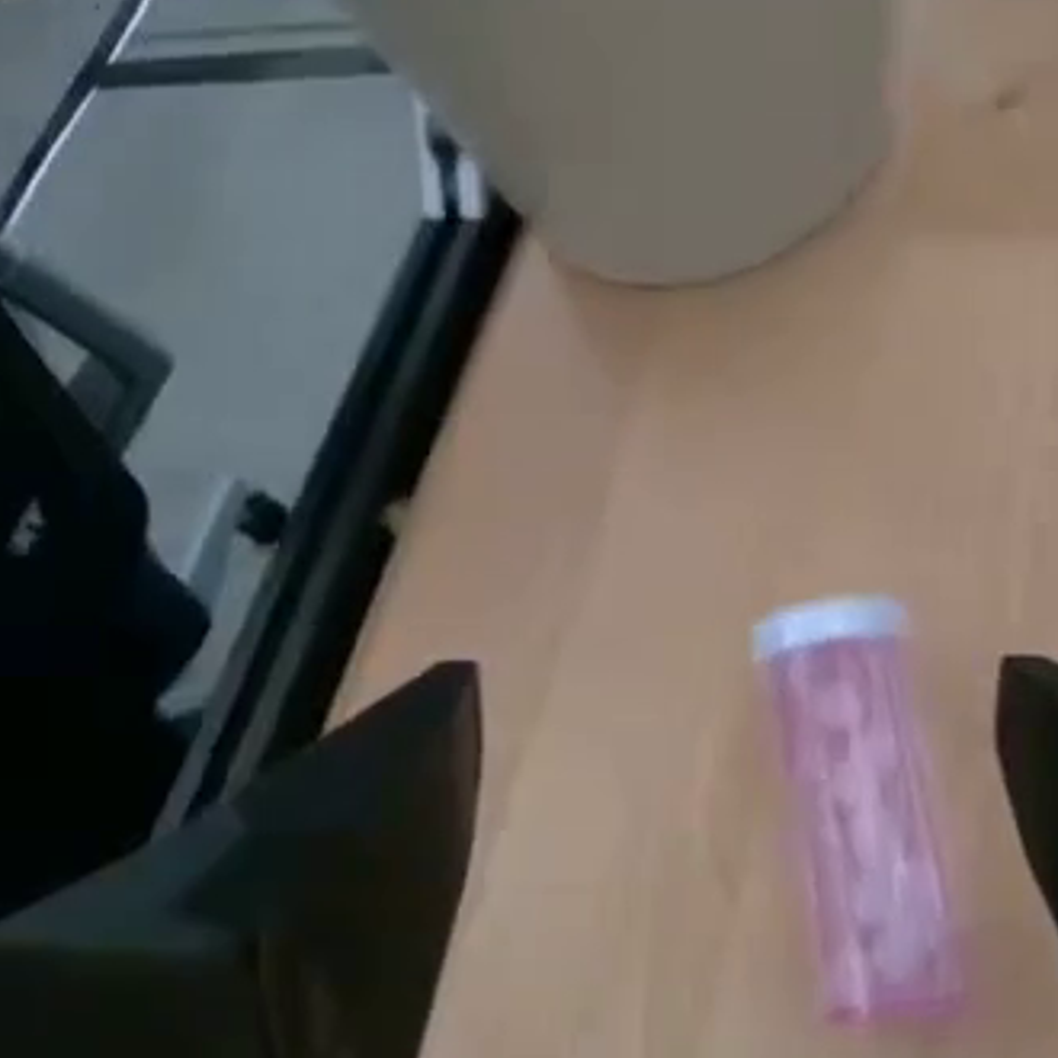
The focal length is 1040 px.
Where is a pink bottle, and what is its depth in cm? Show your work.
Position in the image: (831, 642)
Edge pixels: (824, 600), (891, 1017)
Apparent size = sqrt((891 - 824)^2 + (1017 - 600)^2) = 422 px
Physical size: about 6.8 cm
Depth = focal length * physical size / apparent size = 1040 * 6.8 / 422 = 16.8 cm
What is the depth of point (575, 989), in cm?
17.6
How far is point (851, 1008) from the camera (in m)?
0.162
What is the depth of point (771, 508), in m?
0.205
